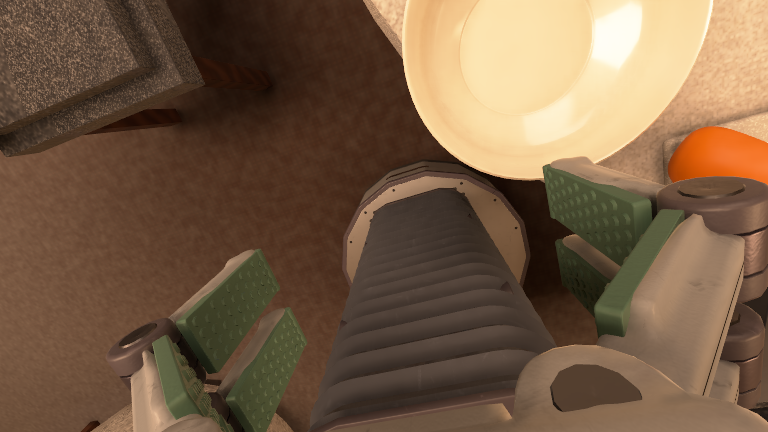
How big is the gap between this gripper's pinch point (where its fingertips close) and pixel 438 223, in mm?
562

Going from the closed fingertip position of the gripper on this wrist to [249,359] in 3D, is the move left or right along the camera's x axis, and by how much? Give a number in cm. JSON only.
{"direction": "left", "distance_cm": 5.8}

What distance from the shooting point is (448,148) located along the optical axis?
31.3 cm

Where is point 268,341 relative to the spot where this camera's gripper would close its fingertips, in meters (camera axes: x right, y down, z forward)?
(-0.054, 0.028, -0.009)

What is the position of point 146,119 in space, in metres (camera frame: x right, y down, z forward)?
(-0.762, -0.310, 0.999)

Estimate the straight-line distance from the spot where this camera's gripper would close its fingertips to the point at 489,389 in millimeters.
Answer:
218

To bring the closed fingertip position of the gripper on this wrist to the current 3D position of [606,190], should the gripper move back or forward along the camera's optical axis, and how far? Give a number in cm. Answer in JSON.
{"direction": "back", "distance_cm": 5.1}

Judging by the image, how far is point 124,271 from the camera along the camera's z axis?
1.406m

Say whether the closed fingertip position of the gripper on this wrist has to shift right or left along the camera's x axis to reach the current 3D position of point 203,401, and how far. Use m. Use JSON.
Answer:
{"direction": "left", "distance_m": 0.048}

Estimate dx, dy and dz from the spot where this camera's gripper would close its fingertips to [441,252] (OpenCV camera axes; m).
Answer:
(0.091, 0.044, 0.420)

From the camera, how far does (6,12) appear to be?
55.3 centimetres

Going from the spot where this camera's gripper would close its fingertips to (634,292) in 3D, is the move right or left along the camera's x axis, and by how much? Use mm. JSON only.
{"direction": "right", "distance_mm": 26}

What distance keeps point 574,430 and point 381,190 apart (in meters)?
0.896

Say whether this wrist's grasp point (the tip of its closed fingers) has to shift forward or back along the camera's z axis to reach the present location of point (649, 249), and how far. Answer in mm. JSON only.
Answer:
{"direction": "back", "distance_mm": 75}

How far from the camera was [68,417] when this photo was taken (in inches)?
70.52

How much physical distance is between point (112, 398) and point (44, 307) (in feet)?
2.001

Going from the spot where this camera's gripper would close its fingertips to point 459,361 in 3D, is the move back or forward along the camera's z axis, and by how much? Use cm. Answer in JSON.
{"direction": "forward", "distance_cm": 18.8}

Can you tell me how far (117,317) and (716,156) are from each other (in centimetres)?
207.9

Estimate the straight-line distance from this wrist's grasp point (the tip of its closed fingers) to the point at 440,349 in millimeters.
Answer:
259

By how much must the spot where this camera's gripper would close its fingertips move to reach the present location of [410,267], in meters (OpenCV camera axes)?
(0.035, 0.067, 0.399)
